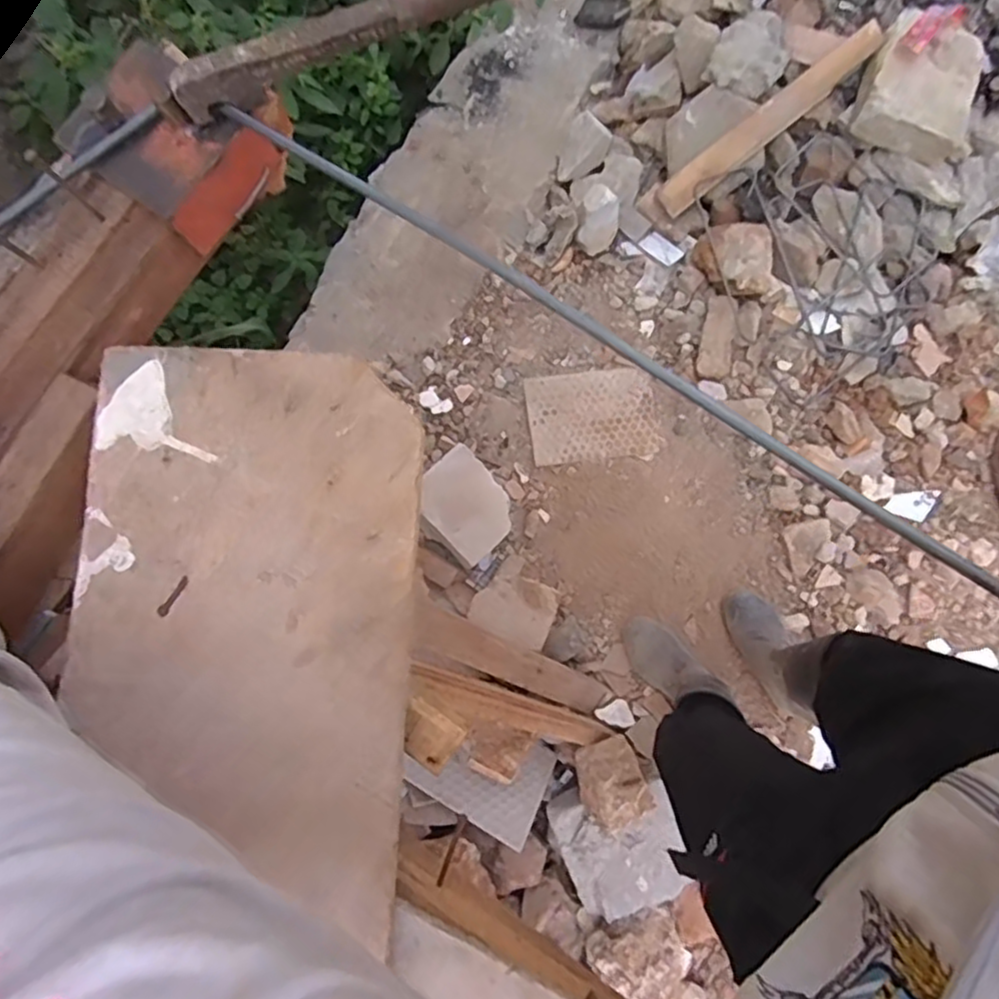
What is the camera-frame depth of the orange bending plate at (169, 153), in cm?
43.1
